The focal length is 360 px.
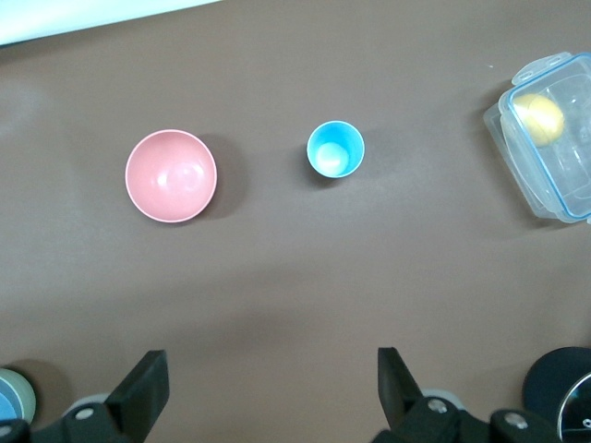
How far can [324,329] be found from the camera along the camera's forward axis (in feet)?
1.844

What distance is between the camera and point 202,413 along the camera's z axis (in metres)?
0.570

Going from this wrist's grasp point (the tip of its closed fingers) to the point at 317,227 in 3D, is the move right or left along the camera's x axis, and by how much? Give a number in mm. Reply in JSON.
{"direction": "right", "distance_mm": 41}

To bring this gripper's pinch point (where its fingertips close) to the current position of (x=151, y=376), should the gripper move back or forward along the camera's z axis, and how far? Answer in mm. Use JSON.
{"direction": "back", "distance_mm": 31}

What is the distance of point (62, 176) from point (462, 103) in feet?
2.121

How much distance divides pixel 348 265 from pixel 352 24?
1.237 feet

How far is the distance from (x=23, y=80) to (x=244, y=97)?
36.3cm

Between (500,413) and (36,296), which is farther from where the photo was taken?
(36,296)

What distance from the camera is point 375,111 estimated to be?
555 mm

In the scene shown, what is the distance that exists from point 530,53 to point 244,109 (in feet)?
1.478

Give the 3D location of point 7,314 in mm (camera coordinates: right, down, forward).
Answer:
(-474, 149, 579)

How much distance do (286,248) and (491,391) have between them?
0.391 meters

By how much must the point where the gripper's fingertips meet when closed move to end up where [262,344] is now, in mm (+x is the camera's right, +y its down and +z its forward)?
(-45, 133, 402)

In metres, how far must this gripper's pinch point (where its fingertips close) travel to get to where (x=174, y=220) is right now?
0.403

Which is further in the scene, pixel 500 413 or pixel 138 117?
pixel 138 117

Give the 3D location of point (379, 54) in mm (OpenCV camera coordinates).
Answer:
(127, -262, 554)

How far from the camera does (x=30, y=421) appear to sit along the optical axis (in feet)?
1.780

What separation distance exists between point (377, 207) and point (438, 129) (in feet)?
0.501

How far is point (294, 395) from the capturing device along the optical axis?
565 millimetres

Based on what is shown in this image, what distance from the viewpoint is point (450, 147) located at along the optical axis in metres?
0.552

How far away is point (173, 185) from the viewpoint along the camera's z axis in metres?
0.555

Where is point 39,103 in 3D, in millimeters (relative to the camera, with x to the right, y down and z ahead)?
(-420, -194, 575)

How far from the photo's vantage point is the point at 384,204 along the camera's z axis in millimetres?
557

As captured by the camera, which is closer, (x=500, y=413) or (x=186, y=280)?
(x=500, y=413)

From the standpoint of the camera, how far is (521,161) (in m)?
0.519
